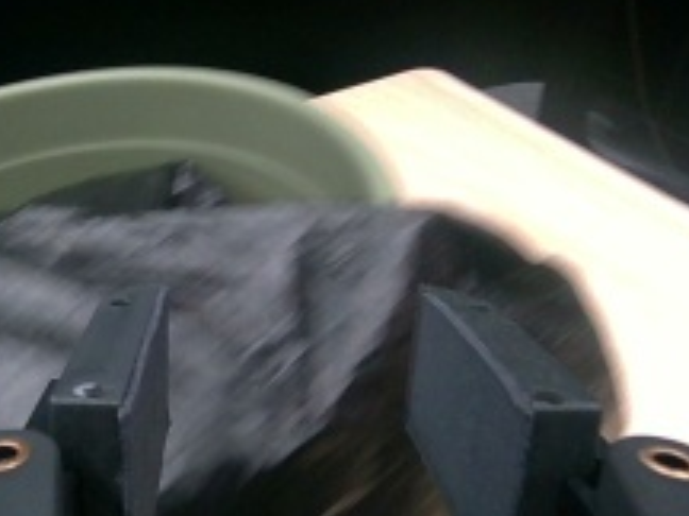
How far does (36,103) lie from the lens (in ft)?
0.949

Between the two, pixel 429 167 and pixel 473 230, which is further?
pixel 429 167

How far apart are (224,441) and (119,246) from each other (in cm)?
6.2

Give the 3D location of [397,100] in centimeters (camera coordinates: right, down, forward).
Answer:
(4.6, -15.0, 68.5)

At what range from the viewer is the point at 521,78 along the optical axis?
169.0cm

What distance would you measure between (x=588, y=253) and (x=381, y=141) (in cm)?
20.5

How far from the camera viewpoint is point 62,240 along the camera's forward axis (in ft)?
0.551

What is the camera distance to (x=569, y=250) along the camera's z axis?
50.9 cm

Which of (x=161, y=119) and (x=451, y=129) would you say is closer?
(x=161, y=119)

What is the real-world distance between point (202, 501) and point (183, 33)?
1.210 metres

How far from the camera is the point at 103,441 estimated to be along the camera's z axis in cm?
6.8

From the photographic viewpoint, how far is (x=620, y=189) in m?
0.566

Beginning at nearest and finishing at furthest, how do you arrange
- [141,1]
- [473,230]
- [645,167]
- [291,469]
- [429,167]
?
[291,469], [473,230], [429,167], [141,1], [645,167]

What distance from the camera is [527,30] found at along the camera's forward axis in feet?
5.303

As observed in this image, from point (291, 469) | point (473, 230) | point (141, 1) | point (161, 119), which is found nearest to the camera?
point (291, 469)

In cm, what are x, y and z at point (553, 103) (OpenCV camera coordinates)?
(47.2, -35.7, 173.5)

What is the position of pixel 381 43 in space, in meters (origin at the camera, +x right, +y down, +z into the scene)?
(0.066, -0.430, 1.440)

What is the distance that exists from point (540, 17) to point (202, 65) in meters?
0.776

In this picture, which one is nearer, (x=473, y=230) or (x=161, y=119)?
(x=473, y=230)

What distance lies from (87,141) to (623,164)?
1651mm

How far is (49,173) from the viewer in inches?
11.93

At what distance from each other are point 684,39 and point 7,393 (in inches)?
65.45

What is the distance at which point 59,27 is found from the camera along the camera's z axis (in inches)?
43.46
